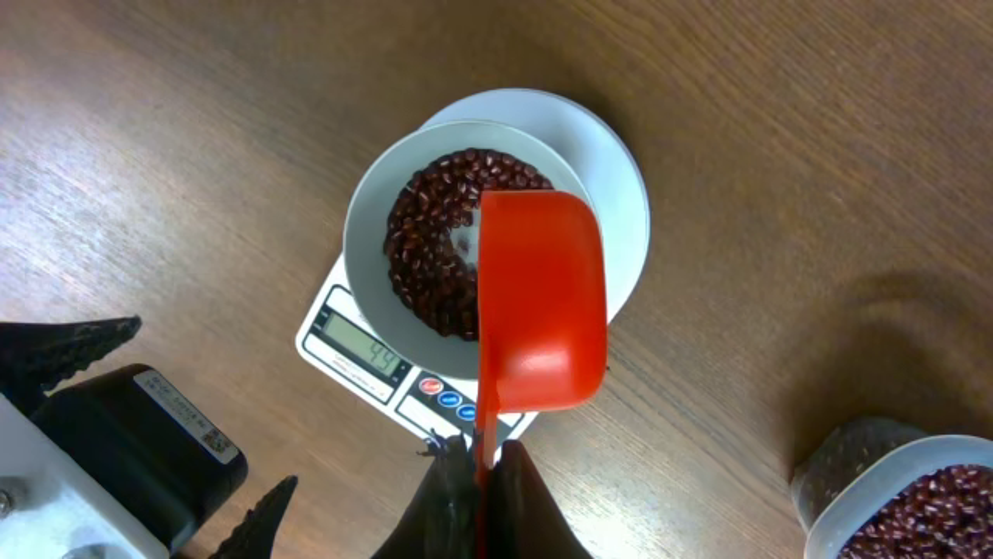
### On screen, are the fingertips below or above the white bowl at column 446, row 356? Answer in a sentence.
In the picture, the fingertips are below the white bowl at column 446, row 356.

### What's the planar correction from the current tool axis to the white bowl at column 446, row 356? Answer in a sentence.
It's 2.4 centimeters left and 7.0 centimeters down.

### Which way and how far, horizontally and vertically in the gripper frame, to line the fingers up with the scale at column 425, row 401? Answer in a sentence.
It's 4.3 centimeters left and 13.3 centimeters down in the gripper's frame.

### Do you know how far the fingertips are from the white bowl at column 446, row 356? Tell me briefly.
Around 16.2 centimeters to the white bowl.

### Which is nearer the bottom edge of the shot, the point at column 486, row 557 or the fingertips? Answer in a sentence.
The point at column 486, row 557 is closer to the bottom edge than the fingertips.

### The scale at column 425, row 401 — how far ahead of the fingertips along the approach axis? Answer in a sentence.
That'd be 18.8 centimeters.

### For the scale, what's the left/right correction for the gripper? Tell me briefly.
Approximately 4.3 centimeters left.

